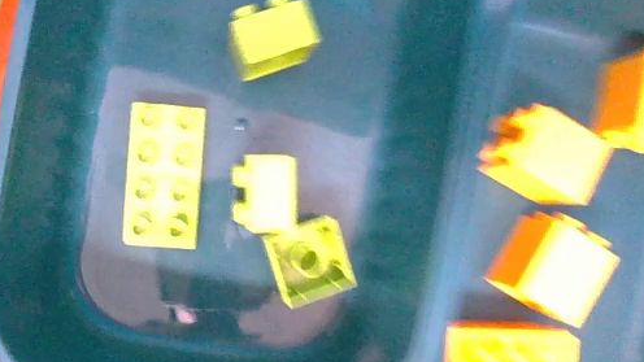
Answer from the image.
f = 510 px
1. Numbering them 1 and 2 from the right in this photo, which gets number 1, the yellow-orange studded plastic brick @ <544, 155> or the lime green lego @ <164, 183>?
the yellow-orange studded plastic brick
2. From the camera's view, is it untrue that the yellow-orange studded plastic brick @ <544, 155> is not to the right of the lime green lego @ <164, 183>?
yes
